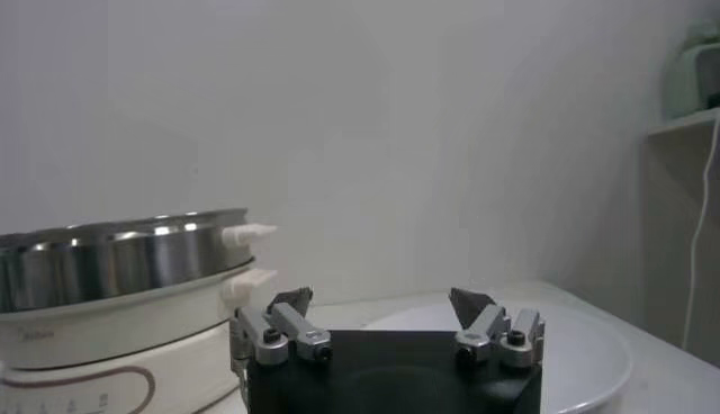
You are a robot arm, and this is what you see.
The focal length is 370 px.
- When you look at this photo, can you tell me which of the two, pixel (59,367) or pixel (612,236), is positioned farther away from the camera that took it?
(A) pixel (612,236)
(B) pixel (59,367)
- (A)
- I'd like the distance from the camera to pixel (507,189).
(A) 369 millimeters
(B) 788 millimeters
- (B)
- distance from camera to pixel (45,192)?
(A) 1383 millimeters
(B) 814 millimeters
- (B)
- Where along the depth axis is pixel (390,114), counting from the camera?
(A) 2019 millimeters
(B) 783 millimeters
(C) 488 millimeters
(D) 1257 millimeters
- (B)
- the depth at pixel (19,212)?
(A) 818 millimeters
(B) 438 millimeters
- (A)
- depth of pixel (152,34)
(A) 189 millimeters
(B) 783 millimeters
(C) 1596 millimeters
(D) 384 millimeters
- (B)
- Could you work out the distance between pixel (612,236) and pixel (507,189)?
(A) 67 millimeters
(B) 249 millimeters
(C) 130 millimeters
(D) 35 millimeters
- (B)
